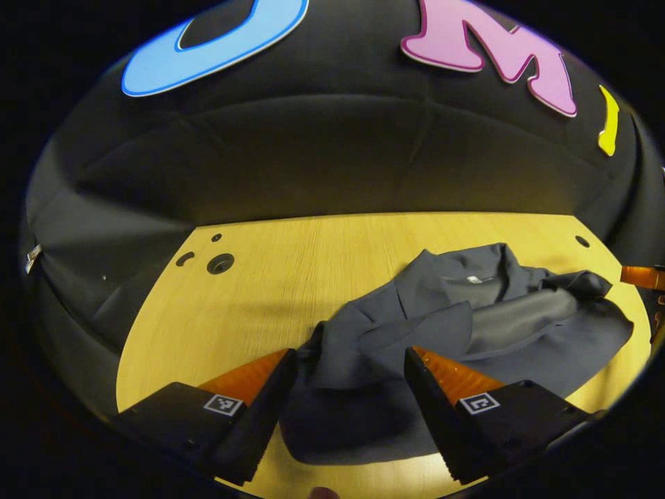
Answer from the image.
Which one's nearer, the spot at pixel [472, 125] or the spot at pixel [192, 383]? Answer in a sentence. Comparing the spot at pixel [472, 125] with the spot at pixel [192, 383], the nearer to the camera is the spot at pixel [192, 383].
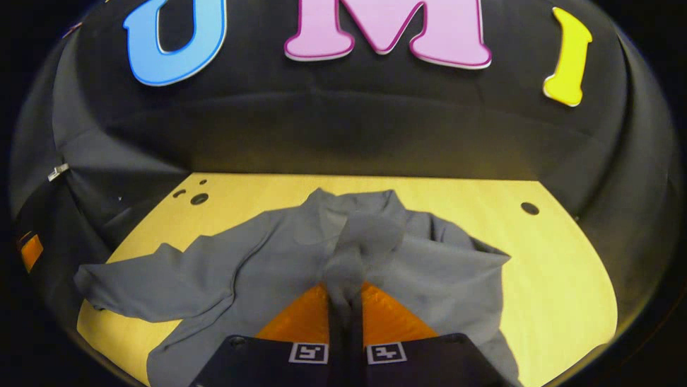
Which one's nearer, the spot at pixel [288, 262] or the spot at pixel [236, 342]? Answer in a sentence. Comparing the spot at pixel [288, 262] with the spot at pixel [236, 342], the nearer to the camera is the spot at pixel [236, 342].
